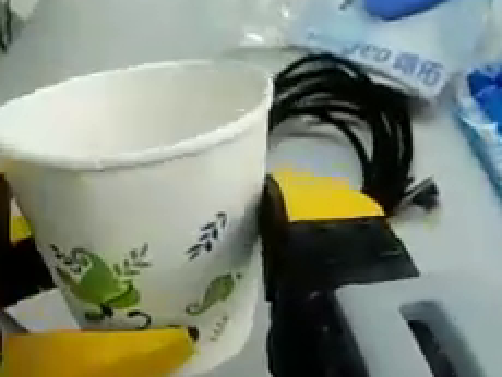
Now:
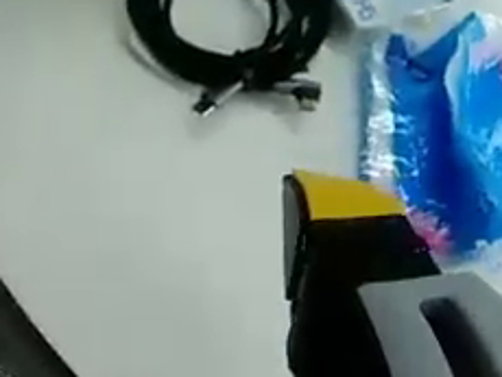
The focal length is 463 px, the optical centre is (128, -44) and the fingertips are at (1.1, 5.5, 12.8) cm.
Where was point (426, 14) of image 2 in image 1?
[485, 27]
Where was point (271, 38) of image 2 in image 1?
[367, 168]
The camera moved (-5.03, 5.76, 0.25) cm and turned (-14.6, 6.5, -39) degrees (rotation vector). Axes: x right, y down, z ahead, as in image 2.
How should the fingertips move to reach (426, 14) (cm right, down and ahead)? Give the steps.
Same point in image 1: (485, 27)
Lens distortion: large, but it has little effect on this depth
Without the rotation = (485, 27) rotated by (14.6, -6.5, 39) degrees = (323, 84)
Shift in x = 323 - 426 = -103 px
Pixels from centre = 323 - 128 = 195 px
Depth = (focal length * move right - pixels from centre * move ahead) / shift = (463 * (-5.03) - 195 * 0.25) / (-103) = (-2328.89 - 48.75) / (-103) = -2377.64 / (-103) = 23.1 cm
Right of the camera: about 17.6 cm
Down from the camera: about 3.4 cm
From the fingertips = (right, down, depth) - fingertips = (17.6, 3.4, 23.1) - (1.1, 5.5, 12.8) = (16.5, -2.1, 10.3) cm
Between the fingers? no
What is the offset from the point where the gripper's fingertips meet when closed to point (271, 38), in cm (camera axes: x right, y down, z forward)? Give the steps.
Same point in image 1: (367, 168)
Lens distortion: large, but it has little effect on this depth
Without the rotation = (367, 168) rotated by (14.6, -6.5, 39) degrees = (163, 112)
Shift in x = 163 - 271 = -108 px
Pixels from centre = 163 - 128 = 35 px
Depth = (focal length * move right - pixels from centre * move ahead) / shift = (463 * (-5.03) - 35 * 0.25) / (-108) = (-2328.89 - 8.75) / (-108) = -2337.64 / (-108) = 21.6 cm
Right of the camera: about 7.0 cm
Down from the camera: about 4.0 cm
From the fingertips = (right, down, depth) - fingertips = (7.0, 4.0, 21.6) - (1.1, 5.5, 12.8) = (5.9, -1.5, 8.8) cm
Between the fingers? no
